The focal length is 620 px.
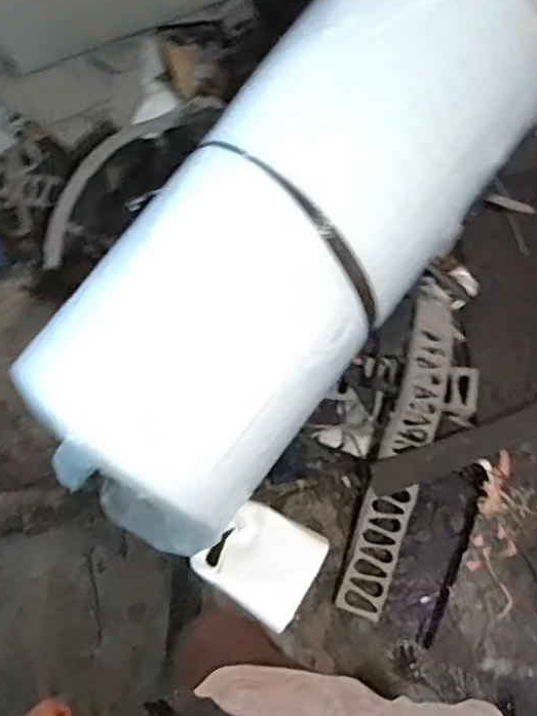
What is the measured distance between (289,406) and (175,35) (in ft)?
4.150

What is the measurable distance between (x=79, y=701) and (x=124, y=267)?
2.719 ft

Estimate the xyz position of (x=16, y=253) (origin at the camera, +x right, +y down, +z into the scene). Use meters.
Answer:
(-0.647, -0.270, 1.572)

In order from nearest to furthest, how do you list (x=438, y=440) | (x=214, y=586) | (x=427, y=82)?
(x=427, y=82) < (x=214, y=586) < (x=438, y=440)

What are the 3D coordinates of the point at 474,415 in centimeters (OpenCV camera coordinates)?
(46.5, 12.8, 142.4)

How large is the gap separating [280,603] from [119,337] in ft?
2.070

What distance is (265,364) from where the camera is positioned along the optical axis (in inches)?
42.23

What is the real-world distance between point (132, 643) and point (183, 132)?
1310 millimetres

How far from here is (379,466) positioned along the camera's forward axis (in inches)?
55.06

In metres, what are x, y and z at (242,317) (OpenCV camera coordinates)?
(-0.044, -0.069, 1.053)

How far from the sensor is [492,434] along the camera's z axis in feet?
4.604

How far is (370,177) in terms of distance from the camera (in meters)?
1.257

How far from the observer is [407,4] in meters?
1.096

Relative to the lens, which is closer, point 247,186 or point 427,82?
point 247,186

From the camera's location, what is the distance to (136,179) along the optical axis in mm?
1712

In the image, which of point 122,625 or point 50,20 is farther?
point 50,20

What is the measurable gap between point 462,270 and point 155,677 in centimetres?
112.4

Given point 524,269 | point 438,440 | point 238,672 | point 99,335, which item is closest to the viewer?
point 238,672

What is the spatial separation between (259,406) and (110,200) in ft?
2.834

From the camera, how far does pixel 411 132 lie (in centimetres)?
118.6

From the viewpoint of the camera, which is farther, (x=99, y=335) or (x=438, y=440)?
(x=438, y=440)

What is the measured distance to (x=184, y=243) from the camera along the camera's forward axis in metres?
1.028

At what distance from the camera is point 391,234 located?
1.321 metres
